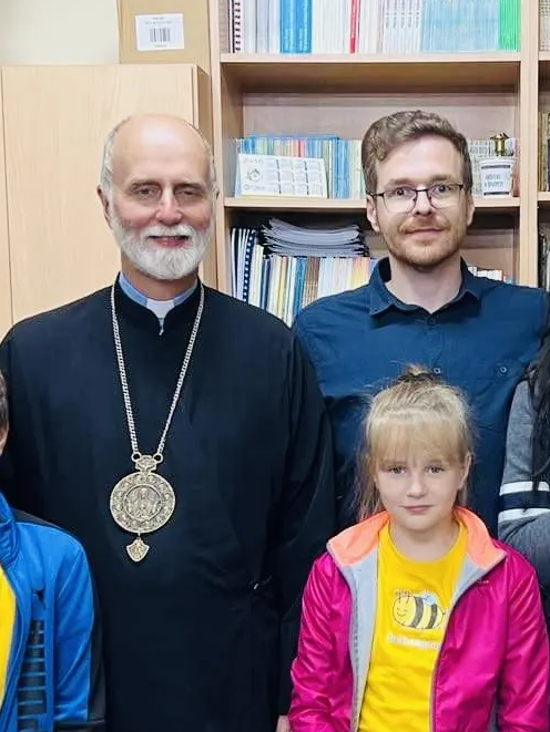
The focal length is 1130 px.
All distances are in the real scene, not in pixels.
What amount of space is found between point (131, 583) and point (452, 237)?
80 cm

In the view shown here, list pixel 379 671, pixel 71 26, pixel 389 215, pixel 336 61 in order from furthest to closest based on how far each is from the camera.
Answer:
pixel 71 26 > pixel 336 61 > pixel 389 215 > pixel 379 671

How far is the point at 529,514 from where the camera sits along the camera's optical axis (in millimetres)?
1749

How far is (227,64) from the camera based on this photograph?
287cm

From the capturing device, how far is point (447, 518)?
1.69 metres

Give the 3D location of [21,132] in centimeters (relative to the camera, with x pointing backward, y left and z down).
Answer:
(-278, 58, -54)

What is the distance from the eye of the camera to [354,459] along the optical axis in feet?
6.55

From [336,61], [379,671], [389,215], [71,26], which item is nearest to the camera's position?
[379,671]

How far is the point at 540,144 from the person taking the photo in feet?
9.43

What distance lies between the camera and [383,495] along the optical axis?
1662mm

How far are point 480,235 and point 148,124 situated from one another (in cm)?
153

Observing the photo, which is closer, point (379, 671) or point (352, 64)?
point (379, 671)

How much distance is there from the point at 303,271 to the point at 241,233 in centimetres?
19

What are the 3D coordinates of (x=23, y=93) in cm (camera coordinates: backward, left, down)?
(-277, 57, -63)

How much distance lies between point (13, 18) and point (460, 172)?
192 cm

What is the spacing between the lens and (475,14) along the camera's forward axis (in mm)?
2887

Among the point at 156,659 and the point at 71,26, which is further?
the point at 71,26

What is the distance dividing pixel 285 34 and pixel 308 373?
1336 mm

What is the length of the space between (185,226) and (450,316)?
54 cm

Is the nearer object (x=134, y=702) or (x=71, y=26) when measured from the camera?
(x=134, y=702)

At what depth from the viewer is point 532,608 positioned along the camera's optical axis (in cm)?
165

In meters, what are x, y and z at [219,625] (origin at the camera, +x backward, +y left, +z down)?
(-1.72, 0.08, 0.40)

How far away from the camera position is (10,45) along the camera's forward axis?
3.41 m
